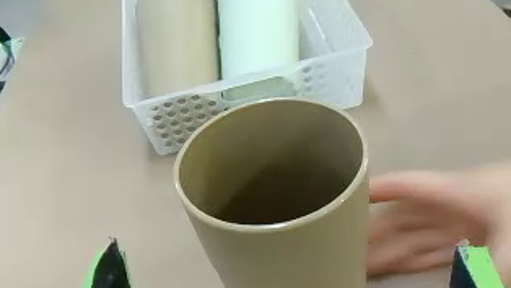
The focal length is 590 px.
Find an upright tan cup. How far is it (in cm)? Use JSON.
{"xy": [277, 236], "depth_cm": 22.5}
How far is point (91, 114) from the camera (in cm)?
58.8
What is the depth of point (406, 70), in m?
0.567
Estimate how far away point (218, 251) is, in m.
0.244
